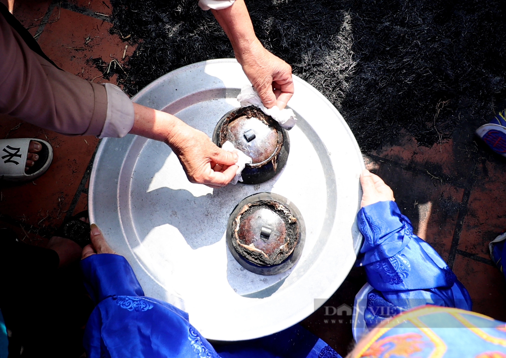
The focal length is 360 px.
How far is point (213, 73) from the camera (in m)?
0.827
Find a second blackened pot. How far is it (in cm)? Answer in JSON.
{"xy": [255, 141], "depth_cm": 71.3}
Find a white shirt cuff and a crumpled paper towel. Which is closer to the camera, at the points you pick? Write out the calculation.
White shirt cuff: pixel (117, 113), depth ≈ 62.3 cm
Crumpled paper towel: pixel (273, 112), depth ≈ 72.8 cm
Comparison: 62.3 < 72.8
Closer: white shirt cuff
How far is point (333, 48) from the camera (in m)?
1.003
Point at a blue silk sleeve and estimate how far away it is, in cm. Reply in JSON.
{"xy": [402, 267], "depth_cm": 73.8}
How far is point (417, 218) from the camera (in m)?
0.969
